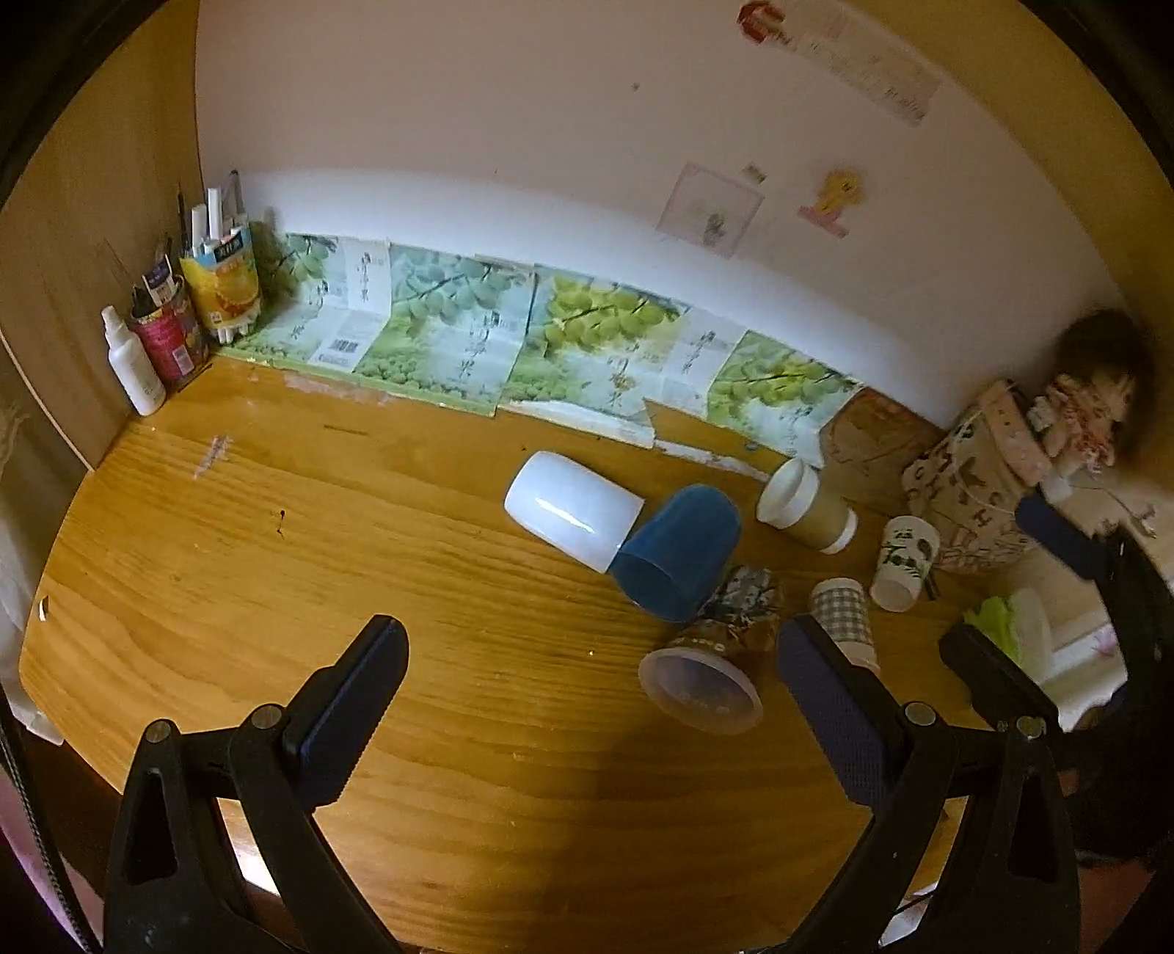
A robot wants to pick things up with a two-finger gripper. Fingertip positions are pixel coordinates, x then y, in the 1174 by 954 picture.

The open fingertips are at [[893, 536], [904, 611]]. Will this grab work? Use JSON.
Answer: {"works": false, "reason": "finger_hits_object"}

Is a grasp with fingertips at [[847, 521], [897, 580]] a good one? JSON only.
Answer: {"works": false, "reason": "finger_hits_object"}

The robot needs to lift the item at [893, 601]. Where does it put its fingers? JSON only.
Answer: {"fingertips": [[880, 543], [926, 581]]}

